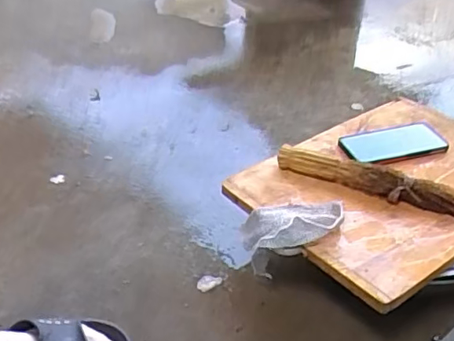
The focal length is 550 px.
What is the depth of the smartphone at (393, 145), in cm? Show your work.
Edge pixels: (344, 152), (441, 135)
Real size across the view: about 16.8 cm
Size in the image = sqrt((441 - 344)^2 + (152 - 135)^2) = 98 px
Depth = focal length * real size / size in the image = 550 * 16.8 / 98 = 94.3 cm
